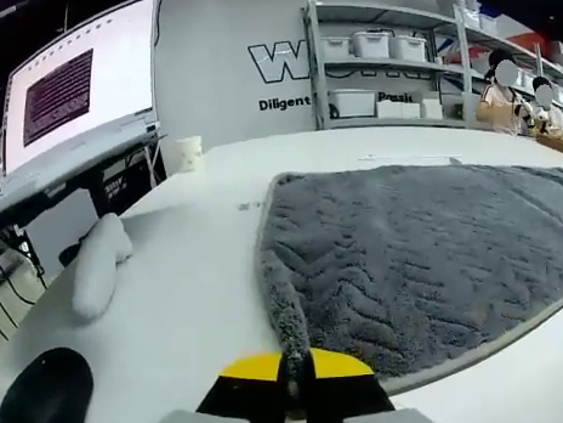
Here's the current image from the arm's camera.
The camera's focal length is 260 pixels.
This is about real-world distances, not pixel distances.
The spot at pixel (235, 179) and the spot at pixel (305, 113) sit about 2.36 m from each other.
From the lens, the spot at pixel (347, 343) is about 0.11 m away.
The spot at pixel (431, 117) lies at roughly 2.23 m from the camera.
